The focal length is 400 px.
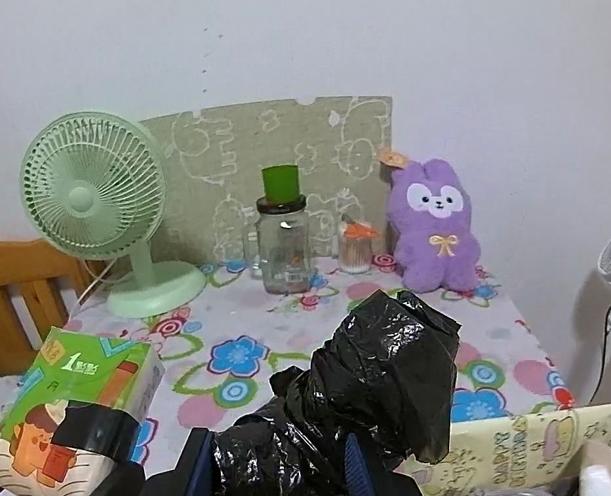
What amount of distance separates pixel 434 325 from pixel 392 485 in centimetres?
4.8

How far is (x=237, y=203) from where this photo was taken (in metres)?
0.709

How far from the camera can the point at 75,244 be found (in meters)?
0.494

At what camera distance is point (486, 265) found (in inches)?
28.92

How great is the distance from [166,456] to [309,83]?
1.885 feet

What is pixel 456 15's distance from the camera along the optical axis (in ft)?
1.876

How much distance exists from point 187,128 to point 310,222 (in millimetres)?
272

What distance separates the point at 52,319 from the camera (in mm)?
763

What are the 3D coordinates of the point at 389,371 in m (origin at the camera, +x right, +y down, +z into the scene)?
(0.023, 0.033, 0.104)

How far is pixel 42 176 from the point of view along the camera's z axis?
0.450 metres

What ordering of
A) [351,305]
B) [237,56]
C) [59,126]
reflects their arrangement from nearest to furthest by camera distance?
[59,126]
[351,305]
[237,56]

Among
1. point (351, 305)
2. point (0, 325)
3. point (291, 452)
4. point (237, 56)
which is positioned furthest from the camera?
point (0, 325)

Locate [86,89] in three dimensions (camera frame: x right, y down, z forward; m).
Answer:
(-0.382, -0.312, 0.623)

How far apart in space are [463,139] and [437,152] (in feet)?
0.178

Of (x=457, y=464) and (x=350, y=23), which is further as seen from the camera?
(x=350, y=23)

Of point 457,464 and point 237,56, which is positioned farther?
point 237,56

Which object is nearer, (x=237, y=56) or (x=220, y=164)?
(x=237, y=56)

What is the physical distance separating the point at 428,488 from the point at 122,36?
767 mm

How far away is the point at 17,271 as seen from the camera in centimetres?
71.7

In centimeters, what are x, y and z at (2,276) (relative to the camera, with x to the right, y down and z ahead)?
(-67.2, 2.4, 72.2)

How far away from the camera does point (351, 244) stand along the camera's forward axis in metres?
0.639

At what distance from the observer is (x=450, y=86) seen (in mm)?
620

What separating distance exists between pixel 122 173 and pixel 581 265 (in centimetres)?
85.7
